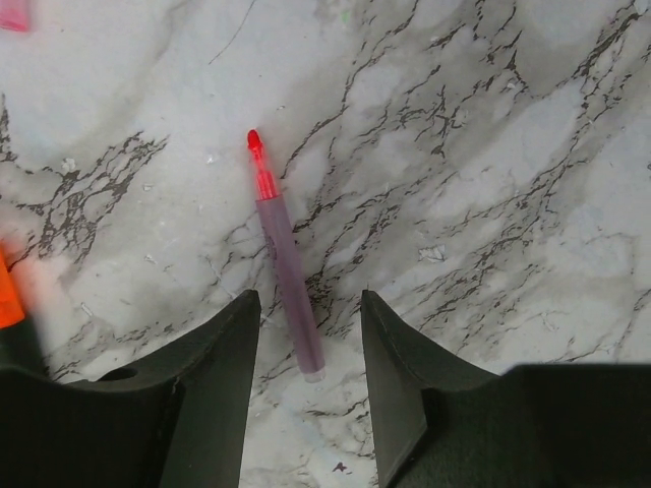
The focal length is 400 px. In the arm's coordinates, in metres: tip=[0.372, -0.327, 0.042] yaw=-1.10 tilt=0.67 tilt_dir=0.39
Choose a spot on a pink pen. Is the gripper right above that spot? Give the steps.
Pink pen: at (272, 210)
Where the gripper would land: (309, 283)
Error right in the picture: about -0.015 m
Error up in the picture: about 0.032 m
Picture right, in the arm's axes = (cos(yaw), sin(yaw)) = (cos(-1.10), sin(-1.10)) = (0.454, -0.891)
Picture up, in the arm's axes = (-sin(yaw), cos(yaw)) = (0.891, 0.454)
Move = error right * picture right + error up * picture up = -0.015 * (0.454, -0.891) + 0.032 * (0.891, 0.454) = (0.022, 0.028) m
New position = tip + move = (0.372, -0.327) + (0.022, 0.028) = (0.394, -0.299) m
Distance to move = sqrt(0.022^2 + 0.028^2) = 0.036 m
Lined up (within 0.02 m)? 0.036 >= 0.02, so no
